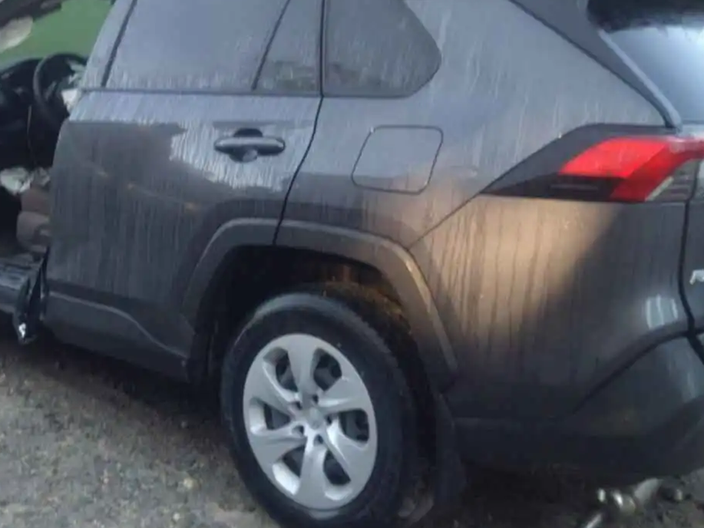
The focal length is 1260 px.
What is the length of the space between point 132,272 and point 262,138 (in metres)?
0.74

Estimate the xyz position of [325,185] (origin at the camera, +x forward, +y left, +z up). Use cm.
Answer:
(360, 8, 23)

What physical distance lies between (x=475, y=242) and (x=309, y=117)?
0.72 m

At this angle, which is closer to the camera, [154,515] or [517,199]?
[517,199]

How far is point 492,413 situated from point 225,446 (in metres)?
1.51

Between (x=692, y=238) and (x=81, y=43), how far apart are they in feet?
11.3

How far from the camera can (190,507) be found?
414cm

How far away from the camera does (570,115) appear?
324cm

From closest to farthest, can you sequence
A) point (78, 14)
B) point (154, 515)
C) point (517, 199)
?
point (517, 199)
point (154, 515)
point (78, 14)

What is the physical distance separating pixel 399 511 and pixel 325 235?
0.81 meters

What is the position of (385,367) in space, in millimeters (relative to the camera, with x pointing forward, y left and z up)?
(3528, -93, -287)

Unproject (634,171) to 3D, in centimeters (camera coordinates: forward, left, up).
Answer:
(314, -70, 23)

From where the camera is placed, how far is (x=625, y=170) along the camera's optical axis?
314 cm

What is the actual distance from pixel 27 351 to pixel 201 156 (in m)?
2.02

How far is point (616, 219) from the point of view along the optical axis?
10.3 feet

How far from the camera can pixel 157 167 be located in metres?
4.11

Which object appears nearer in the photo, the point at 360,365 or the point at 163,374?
the point at 360,365

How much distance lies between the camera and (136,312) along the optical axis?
4243 millimetres

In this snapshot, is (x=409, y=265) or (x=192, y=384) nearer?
(x=409, y=265)

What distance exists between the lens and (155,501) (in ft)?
13.7

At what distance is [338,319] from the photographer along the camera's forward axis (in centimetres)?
361

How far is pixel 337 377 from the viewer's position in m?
3.70

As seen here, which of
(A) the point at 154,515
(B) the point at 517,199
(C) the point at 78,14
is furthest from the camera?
(C) the point at 78,14
